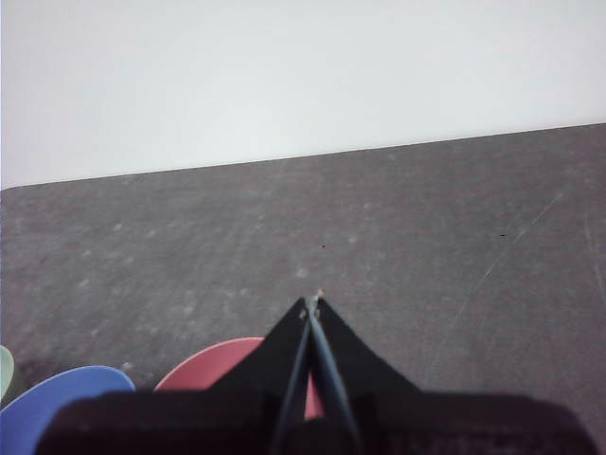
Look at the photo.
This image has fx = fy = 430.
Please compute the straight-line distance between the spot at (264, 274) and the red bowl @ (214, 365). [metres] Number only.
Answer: 0.191
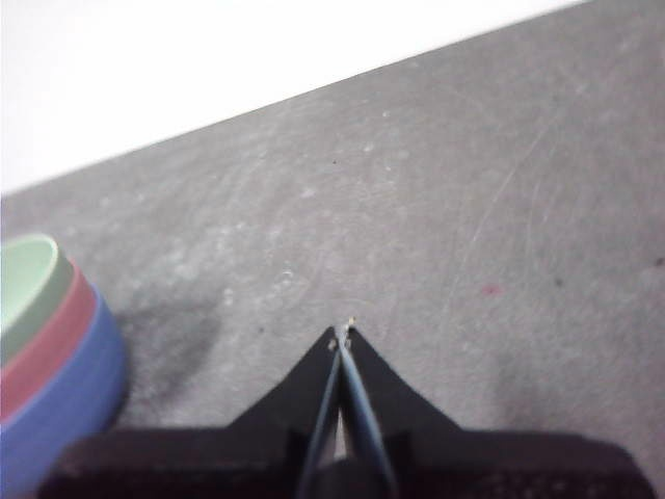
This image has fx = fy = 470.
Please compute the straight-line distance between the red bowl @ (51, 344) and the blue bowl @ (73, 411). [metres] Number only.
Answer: 0.040
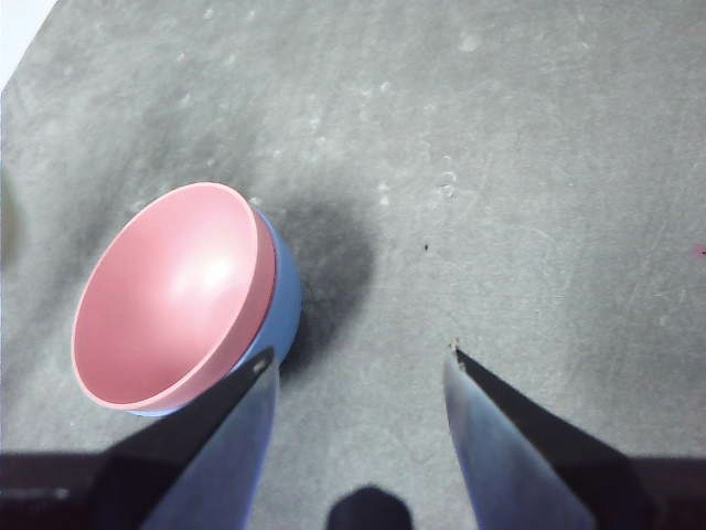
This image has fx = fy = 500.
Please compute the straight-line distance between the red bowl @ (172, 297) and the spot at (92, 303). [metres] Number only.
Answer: 0.055
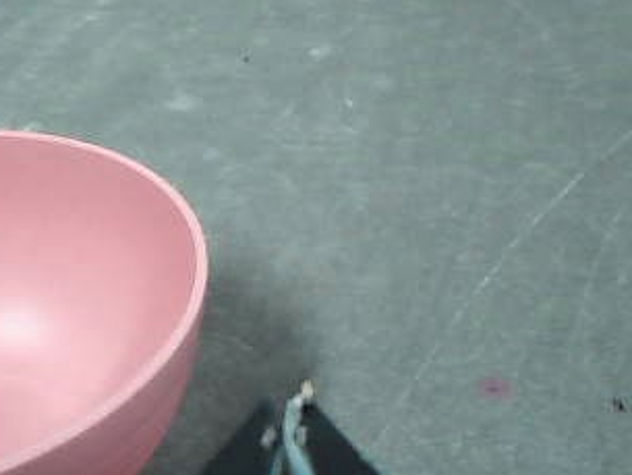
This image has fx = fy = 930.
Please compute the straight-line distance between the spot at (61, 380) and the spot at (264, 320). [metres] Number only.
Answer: 0.072
